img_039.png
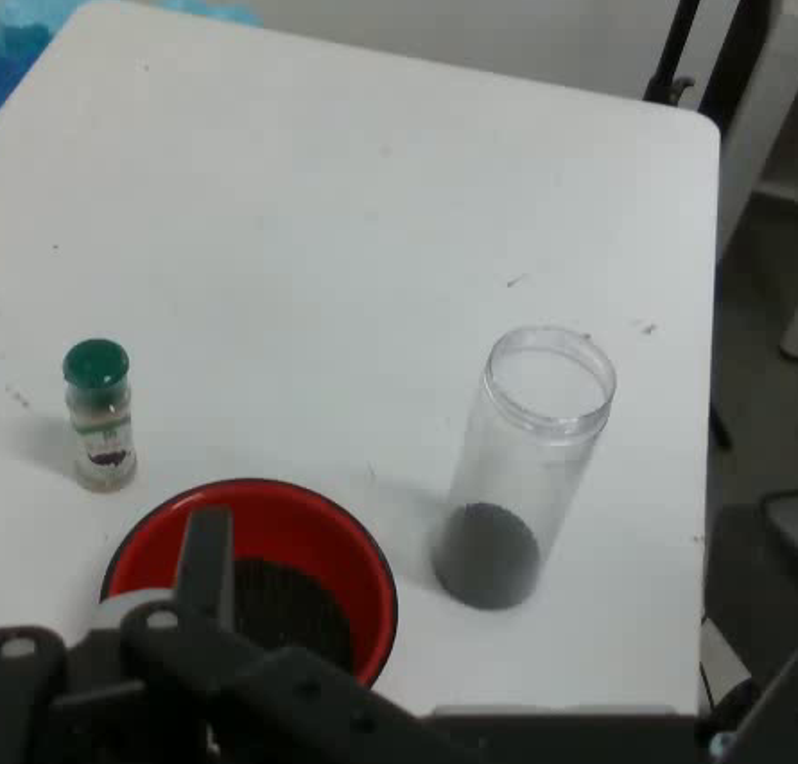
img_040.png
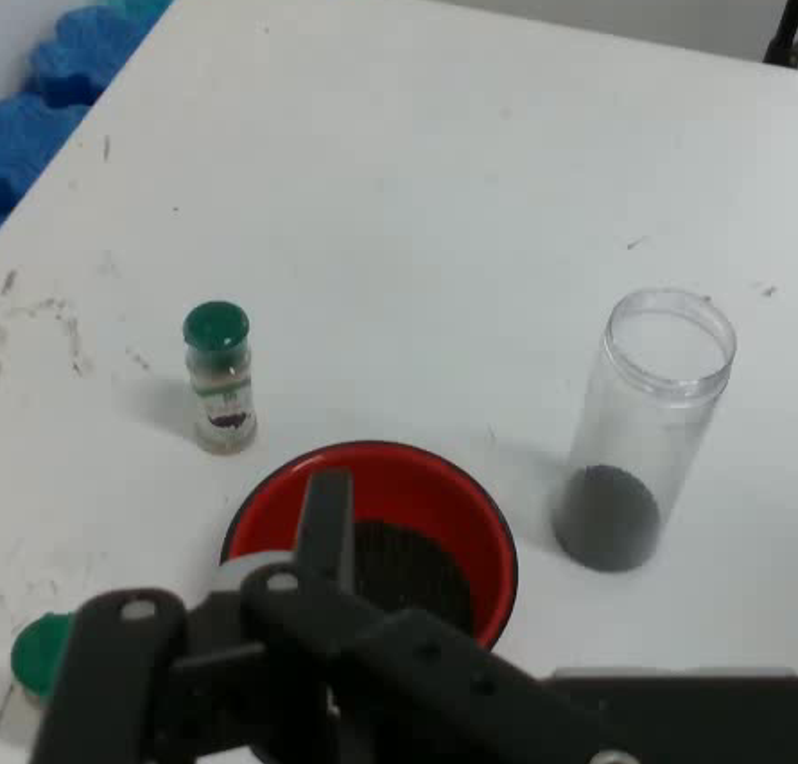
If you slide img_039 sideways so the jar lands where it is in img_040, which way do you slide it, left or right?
Right
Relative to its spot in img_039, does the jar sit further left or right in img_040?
Right
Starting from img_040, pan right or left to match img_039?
Right
